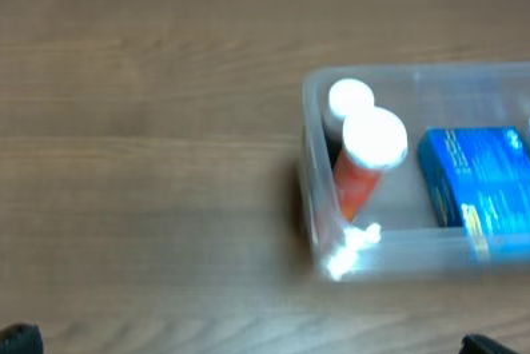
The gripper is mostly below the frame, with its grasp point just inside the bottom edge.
The blue box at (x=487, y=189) sits thirty-one centimetres from the gripper's fingertips.
The white cap at (x=374, y=128) sits seventeen centimetres from the gripper's fingertips.
The container at (x=393, y=246) sits eighteen centimetres from the gripper's fingertips.
